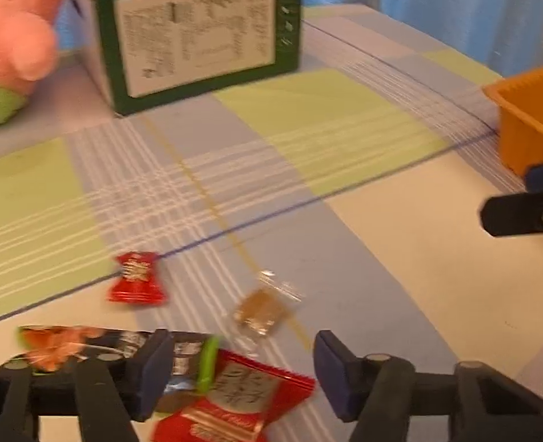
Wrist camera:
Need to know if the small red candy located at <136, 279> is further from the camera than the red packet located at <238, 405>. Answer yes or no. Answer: yes
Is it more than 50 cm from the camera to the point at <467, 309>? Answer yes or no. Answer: no
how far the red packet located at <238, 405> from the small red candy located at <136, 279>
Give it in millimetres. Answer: roughly 101 mm
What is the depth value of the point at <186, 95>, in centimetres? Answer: roughly 39.3 cm
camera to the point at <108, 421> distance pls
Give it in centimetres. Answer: roughly 6.9 cm
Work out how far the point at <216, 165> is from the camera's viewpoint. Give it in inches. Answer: roughly 12.7 in
